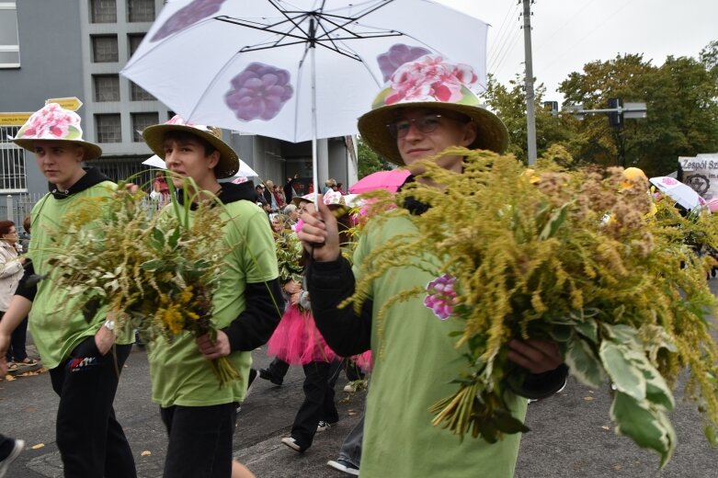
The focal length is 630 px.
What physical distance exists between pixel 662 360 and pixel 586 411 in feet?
16.0

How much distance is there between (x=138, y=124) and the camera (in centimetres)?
2812

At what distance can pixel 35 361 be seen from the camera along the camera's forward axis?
8.50 meters

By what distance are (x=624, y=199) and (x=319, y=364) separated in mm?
4101

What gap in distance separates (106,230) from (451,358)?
1.29m

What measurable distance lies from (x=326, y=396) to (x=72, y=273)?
3729mm

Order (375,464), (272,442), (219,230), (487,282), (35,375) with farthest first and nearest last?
(35,375)
(272,442)
(219,230)
(375,464)
(487,282)

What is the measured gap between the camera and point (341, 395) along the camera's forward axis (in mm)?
6805

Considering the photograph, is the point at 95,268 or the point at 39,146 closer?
the point at 95,268

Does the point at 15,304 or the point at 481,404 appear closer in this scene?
the point at 481,404

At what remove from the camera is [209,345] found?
8.29 feet

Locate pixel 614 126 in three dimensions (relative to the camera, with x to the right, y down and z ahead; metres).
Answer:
(8.93, -3.94, 22.08)

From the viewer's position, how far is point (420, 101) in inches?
81.3

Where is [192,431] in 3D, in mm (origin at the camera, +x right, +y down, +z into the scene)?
(-696, 806, 2645)

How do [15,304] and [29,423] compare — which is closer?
[15,304]

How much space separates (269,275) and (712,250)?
173 cm

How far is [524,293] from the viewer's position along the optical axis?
4.51ft

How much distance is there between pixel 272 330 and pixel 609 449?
3.38 meters

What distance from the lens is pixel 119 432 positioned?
3.48 meters

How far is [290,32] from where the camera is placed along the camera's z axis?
8.46 ft

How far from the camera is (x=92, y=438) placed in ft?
10.3

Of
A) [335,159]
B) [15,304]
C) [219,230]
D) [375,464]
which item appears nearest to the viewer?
[375,464]

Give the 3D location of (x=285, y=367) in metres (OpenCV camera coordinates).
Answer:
(-0.79, 1.38, 6.81)
